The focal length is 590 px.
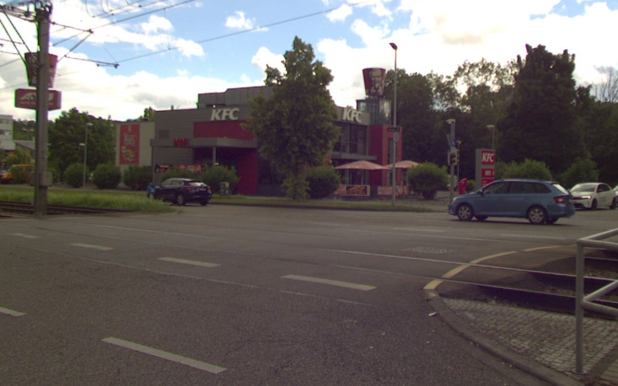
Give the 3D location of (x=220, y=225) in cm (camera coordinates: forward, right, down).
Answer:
(1746, -259, 92)

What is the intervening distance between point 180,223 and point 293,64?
17.4 meters

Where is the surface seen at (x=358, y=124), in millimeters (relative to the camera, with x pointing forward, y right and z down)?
(55064, 4690, -6322)

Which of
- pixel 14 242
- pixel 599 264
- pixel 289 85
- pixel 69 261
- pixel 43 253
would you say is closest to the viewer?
pixel 599 264

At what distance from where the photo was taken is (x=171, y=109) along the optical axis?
203 ft

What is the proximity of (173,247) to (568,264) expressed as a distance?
7299 millimetres

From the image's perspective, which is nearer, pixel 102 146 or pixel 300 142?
pixel 300 142

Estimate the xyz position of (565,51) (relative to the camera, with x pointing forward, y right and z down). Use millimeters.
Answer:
(53236, 24087, -12852)

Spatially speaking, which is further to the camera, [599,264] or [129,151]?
[129,151]

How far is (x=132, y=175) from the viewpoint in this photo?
2027 inches

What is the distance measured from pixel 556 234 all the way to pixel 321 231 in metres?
5.89

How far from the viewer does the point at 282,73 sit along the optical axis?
34929 mm

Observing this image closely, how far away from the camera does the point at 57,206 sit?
28337 mm

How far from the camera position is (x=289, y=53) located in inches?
1325

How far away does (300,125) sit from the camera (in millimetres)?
33487

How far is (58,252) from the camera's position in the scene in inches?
450

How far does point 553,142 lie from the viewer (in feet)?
168

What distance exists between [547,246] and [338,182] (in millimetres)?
28048

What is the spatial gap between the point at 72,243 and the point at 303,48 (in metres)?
23.5

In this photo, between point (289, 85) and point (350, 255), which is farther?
point (289, 85)

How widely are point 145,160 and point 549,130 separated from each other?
3934cm

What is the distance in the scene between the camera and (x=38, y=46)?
21.6 meters

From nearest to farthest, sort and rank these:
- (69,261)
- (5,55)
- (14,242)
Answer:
(69,261) < (14,242) < (5,55)
